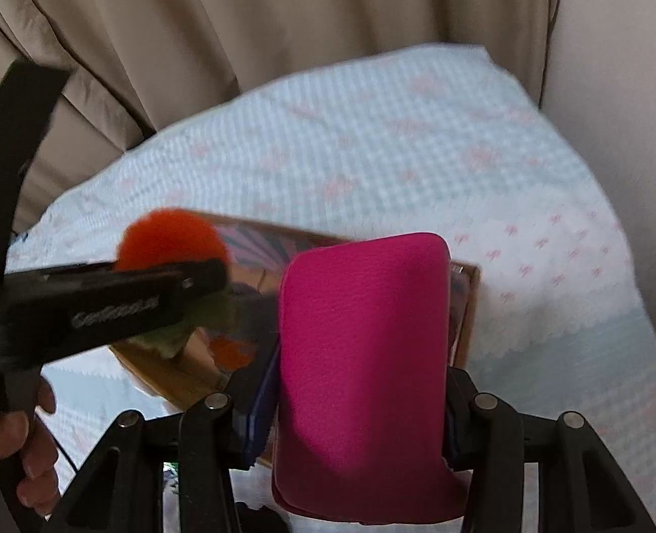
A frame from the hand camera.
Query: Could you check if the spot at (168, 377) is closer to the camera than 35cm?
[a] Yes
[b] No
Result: [a]
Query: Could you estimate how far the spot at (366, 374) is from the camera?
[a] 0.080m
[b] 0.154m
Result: [a]
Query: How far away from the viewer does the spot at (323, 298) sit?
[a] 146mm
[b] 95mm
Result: [b]
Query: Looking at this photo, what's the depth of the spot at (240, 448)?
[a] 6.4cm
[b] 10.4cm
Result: [a]
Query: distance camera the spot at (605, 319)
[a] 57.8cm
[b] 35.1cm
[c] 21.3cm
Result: [c]
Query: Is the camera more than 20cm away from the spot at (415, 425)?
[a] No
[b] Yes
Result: [a]
